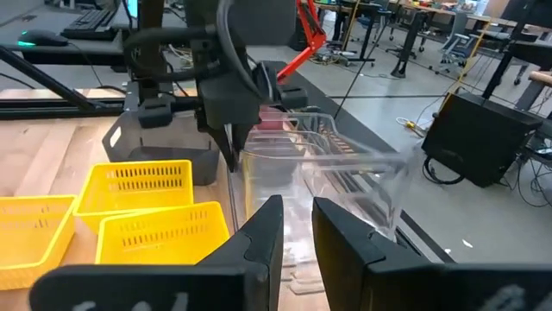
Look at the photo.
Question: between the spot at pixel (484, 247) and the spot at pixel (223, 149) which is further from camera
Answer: spot at pixel (484, 247)

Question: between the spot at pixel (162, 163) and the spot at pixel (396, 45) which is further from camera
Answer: spot at pixel (396, 45)

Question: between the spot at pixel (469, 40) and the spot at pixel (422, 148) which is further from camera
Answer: spot at pixel (469, 40)

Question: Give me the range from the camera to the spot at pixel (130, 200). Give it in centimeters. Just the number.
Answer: 46

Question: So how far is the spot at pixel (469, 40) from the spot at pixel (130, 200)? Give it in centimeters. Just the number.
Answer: 541

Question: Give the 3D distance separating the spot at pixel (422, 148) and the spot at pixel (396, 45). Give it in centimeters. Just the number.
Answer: 366

